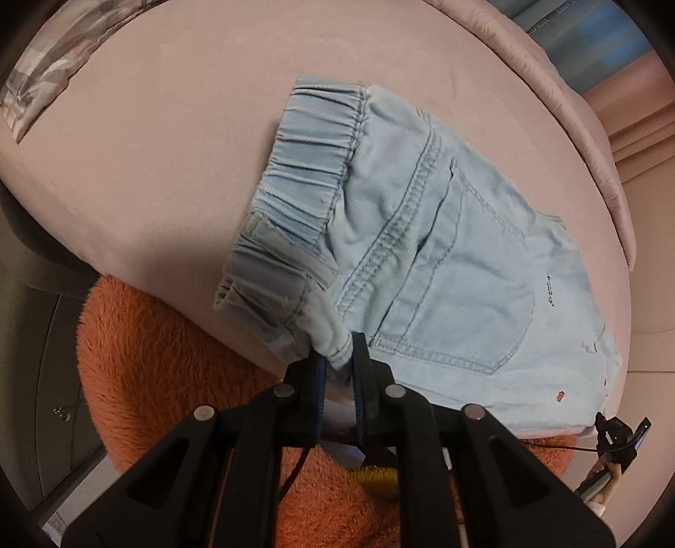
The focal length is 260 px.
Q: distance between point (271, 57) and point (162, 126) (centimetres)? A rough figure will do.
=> Around 10 centimetres.
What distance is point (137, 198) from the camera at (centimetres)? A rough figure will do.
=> 9 centimetres from the camera.
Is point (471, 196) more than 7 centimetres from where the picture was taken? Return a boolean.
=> True
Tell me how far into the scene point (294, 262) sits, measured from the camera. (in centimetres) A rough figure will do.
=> Approximately 10 centimetres.
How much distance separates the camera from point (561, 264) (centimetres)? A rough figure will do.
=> About 20 centimetres.
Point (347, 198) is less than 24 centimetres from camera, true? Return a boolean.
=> True
